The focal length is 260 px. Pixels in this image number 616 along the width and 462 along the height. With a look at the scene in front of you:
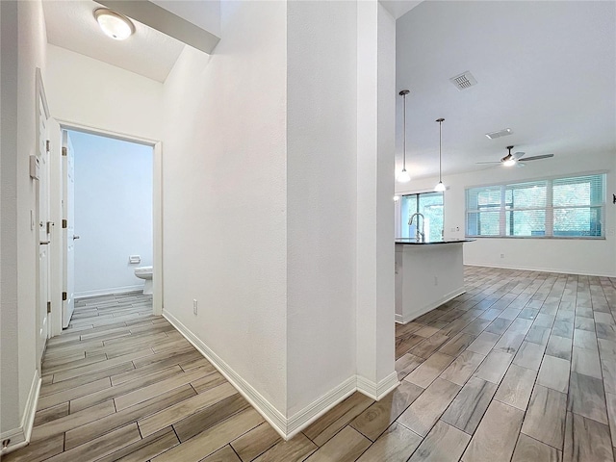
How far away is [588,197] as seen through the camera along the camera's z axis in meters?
5.52

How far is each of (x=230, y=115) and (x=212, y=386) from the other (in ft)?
5.74

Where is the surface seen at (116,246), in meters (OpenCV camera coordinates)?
(-3.06, 0.25, 4.12)

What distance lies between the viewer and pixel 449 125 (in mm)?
4133

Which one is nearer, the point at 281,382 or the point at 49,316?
the point at 281,382

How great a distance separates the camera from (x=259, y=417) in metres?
1.36

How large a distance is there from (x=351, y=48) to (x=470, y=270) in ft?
20.7

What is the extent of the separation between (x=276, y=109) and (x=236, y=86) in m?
0.57

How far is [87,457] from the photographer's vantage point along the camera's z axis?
3.65 feet

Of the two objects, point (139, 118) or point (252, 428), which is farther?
point (139, 118)

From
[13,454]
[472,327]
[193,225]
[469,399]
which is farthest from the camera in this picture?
[472,327]

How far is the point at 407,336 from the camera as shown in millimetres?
2398

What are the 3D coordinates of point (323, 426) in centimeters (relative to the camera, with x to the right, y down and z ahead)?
(8, 98, 128)

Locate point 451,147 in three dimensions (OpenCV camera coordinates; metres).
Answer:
(2.91, -1.69, 5.20)

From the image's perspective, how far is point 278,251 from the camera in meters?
1.26

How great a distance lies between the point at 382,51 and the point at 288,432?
82.4 inches

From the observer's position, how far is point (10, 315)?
115 cm

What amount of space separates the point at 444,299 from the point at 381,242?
2586 mm

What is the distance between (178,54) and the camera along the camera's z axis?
8.46ft

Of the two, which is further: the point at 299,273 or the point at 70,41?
the point at 70,41

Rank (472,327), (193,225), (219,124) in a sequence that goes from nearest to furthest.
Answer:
(219,124)
(193,225)
(472,327)

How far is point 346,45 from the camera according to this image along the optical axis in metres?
1.50

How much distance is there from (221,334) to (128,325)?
5.07ft
